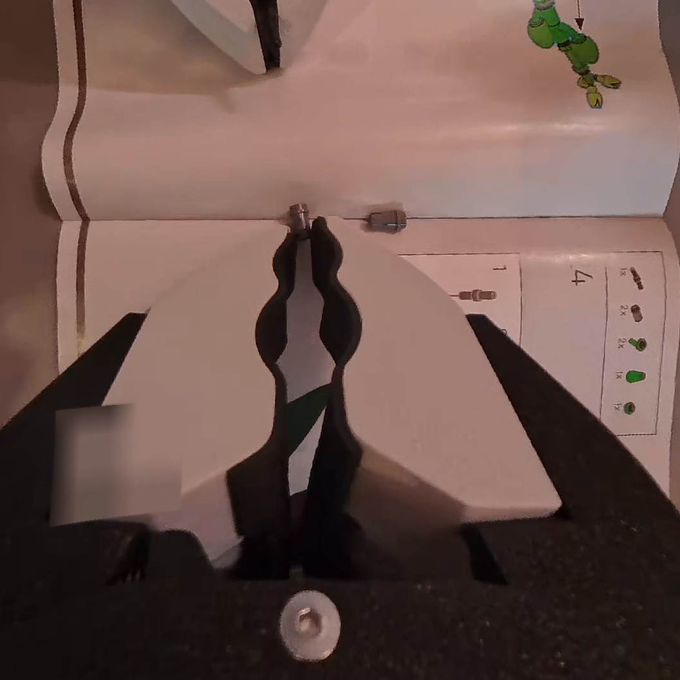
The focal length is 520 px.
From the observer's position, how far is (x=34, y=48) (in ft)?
0.43

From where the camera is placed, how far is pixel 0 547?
0.06 metres

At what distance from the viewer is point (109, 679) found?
1.95 inches

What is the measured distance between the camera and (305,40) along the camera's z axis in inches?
5.18

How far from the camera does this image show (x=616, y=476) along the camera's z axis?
0.07 m

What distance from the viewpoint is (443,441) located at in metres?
0.07

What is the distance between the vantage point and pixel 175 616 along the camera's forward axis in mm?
53

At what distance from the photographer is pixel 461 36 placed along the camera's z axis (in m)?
0.14

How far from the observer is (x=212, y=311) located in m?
0.09
